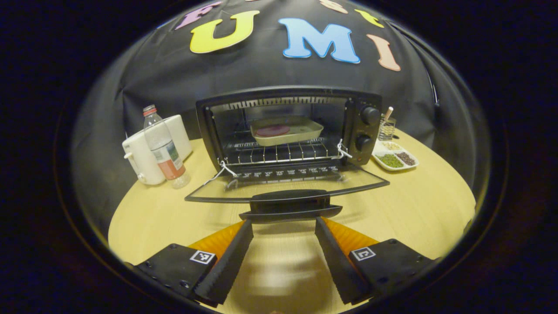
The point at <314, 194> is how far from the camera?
approximately 14.8 centimeters
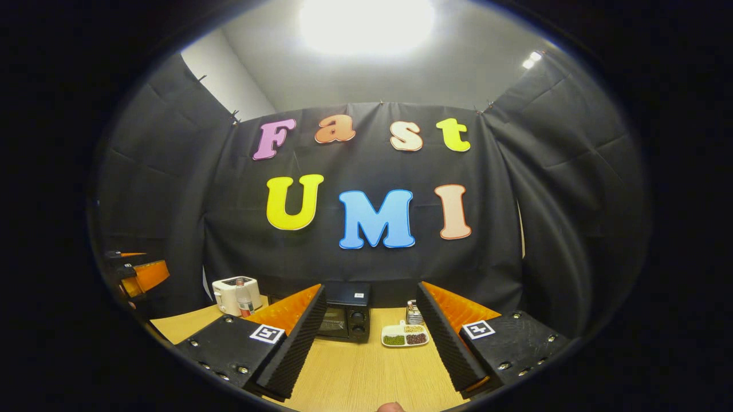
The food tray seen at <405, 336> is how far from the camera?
approximately 45.9 centimeters
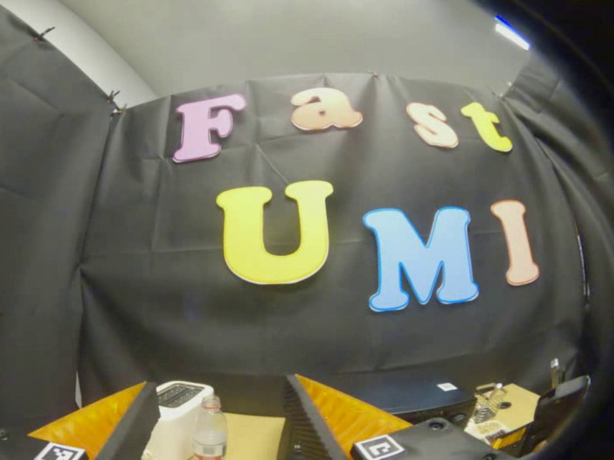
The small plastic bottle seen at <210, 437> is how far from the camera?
approximately 32.3 centimeters
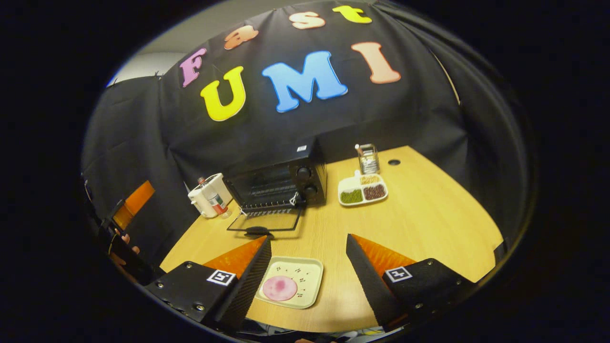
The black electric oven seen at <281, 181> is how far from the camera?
approximately 63.8 centimeters
